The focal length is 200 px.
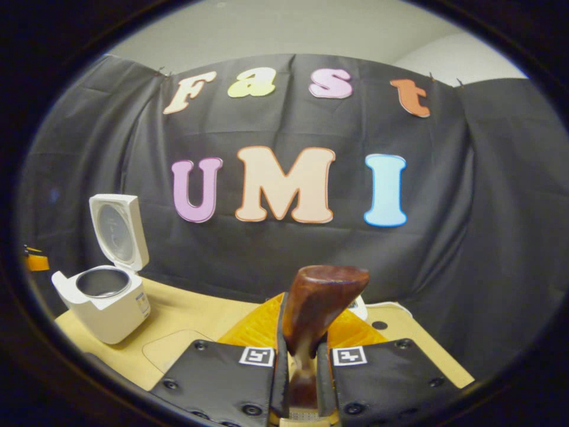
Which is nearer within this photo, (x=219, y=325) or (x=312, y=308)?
(x=312, y=308)

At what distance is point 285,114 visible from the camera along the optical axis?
67.9 cm

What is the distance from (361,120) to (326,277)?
79.3 cm

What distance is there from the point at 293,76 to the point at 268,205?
708 millimetres

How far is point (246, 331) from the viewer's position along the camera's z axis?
8.4cm

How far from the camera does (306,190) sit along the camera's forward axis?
0.675 meters

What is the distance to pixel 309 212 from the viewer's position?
675 millimetres

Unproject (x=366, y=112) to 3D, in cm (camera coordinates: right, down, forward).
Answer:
(33.0, -48.5, 63.7)

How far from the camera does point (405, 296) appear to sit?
58.5 centimetres

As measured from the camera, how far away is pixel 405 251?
0.588 m

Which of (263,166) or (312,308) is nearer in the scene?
(312,308)

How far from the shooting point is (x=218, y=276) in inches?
28.79

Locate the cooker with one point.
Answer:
[104,302]

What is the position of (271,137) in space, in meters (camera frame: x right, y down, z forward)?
(-0.055, -0.336, 0.684)

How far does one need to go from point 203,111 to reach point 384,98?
2.734 feet

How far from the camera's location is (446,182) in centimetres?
55.7

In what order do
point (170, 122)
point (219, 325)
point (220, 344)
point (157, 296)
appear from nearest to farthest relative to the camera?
point (220, 344), point (219, 325), point (157, 296), point (170, 122)

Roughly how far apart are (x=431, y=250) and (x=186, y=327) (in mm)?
925
